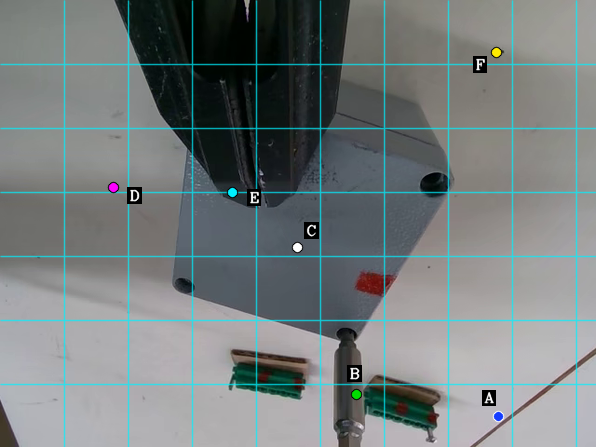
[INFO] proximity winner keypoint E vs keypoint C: Keypoint E.
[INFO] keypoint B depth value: 0.115 m.
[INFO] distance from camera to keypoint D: 0.182 m.
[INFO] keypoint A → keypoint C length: 0.226 m.
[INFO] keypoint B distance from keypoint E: 0.075 m.
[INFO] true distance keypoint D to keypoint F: 0.176 m.
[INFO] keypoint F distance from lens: 0.126 m.
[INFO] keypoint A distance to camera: 0.248 m.
